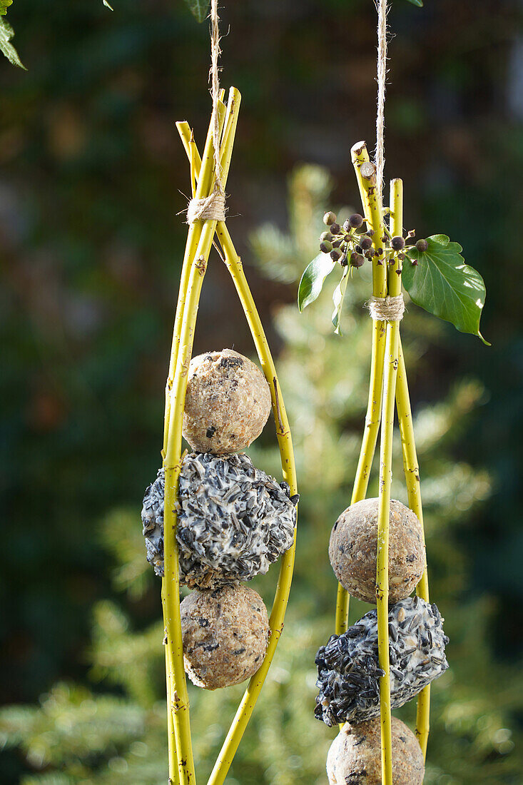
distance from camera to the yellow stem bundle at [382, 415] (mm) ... 725
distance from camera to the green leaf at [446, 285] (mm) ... 738
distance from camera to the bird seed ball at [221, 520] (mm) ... 707
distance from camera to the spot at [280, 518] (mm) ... 729
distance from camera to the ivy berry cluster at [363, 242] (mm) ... 707
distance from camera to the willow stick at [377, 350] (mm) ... 737
